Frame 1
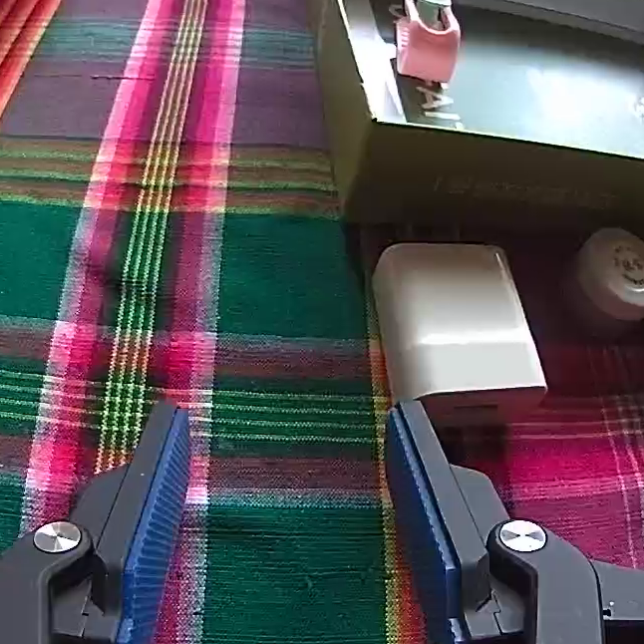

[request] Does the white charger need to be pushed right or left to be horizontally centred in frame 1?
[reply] Left.
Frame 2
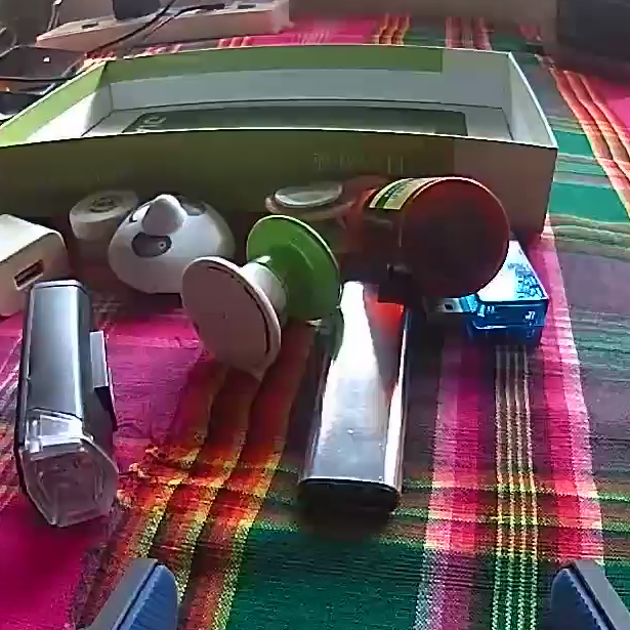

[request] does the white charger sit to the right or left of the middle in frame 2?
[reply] Left.
